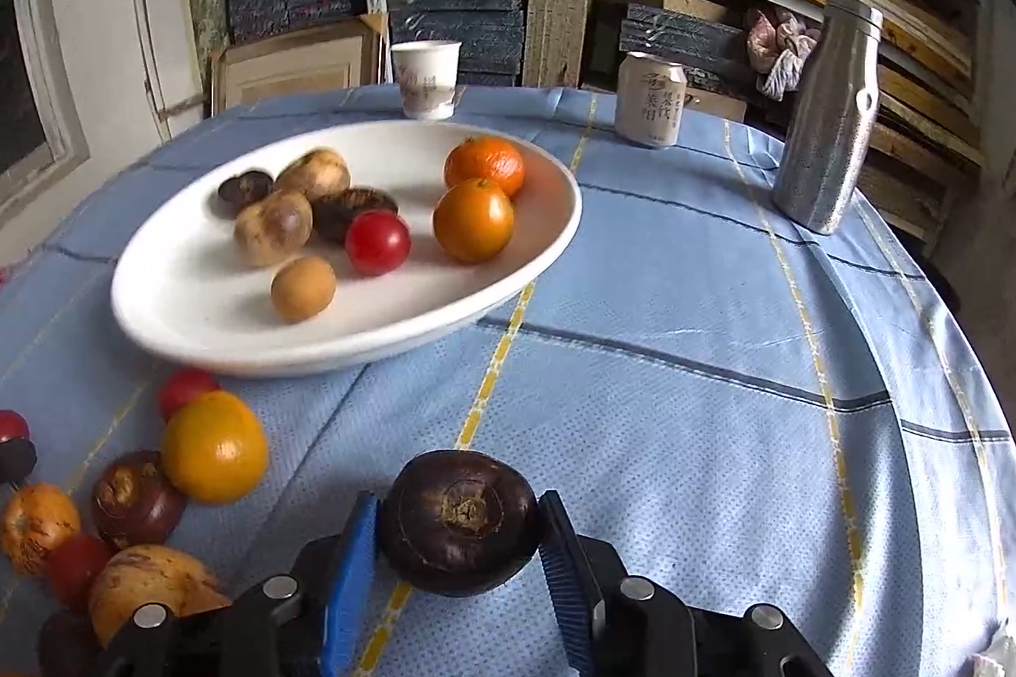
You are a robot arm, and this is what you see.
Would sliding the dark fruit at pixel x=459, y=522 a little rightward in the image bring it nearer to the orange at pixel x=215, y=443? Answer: no
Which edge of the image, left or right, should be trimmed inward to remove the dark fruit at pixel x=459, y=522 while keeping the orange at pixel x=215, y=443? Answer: right
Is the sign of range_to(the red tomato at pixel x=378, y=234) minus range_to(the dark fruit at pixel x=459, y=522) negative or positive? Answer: positive
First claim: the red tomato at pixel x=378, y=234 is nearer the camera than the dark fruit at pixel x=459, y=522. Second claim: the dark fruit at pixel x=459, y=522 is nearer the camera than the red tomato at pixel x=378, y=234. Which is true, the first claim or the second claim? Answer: the second claim
